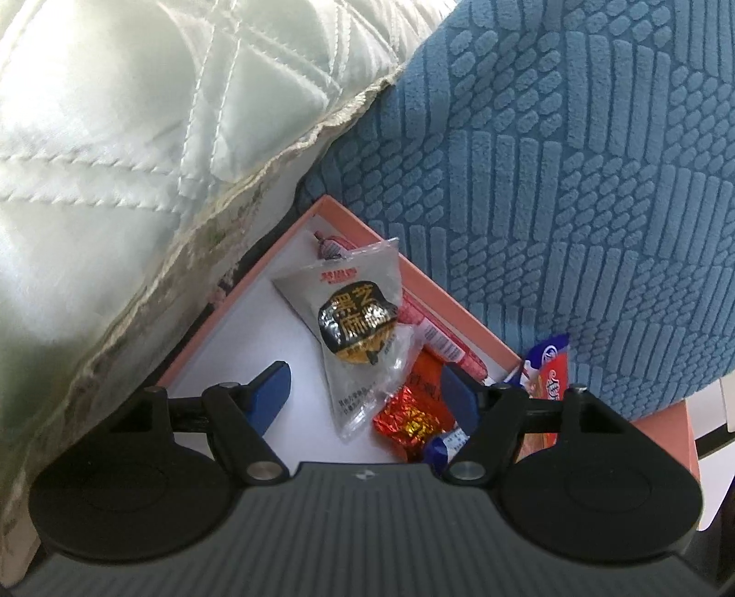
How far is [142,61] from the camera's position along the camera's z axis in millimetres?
49

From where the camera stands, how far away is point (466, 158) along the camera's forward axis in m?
0.175

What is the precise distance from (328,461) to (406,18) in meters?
0.263

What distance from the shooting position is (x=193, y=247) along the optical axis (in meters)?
0.075

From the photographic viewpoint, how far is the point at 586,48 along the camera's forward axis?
0.111 meters

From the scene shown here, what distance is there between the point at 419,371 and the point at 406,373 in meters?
0.035

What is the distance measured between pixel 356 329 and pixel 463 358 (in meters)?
0.099

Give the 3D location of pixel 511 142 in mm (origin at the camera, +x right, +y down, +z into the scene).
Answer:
(76, -77, 159)

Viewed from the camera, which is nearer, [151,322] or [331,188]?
[151,322]

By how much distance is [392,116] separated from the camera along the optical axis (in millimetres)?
160

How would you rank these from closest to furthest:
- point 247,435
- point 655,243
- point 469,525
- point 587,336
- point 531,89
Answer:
point 469,525
point 247,435
point 531,89
point 655,243
point 587,336

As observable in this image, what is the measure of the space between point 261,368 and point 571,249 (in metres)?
0.197

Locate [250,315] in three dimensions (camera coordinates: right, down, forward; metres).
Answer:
(-0.065, 0.015, 0.181)

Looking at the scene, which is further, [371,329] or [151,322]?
[371,329]

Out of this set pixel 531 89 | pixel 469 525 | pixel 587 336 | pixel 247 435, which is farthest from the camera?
pixel 587 336

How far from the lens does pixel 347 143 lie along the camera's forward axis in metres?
0.176

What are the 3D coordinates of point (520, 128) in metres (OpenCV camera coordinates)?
(0.079, -0.083, 0.153)

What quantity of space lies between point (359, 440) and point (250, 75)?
7.20 inches

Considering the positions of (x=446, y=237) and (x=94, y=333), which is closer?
(x=94, y=333)

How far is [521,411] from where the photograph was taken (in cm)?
8.2

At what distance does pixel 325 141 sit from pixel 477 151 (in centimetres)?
8.1

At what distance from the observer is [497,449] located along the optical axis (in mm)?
66

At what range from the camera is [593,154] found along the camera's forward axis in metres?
0.146
